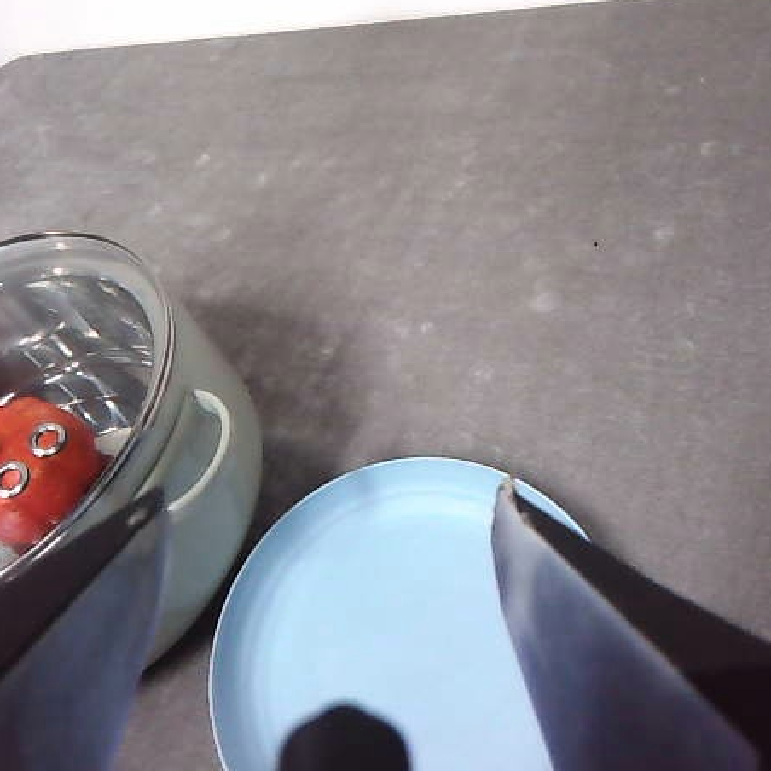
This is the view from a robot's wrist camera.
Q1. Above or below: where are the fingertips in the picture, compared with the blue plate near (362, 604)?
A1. above

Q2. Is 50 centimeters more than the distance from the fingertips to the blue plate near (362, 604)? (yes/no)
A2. yes

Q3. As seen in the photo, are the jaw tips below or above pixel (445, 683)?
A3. above

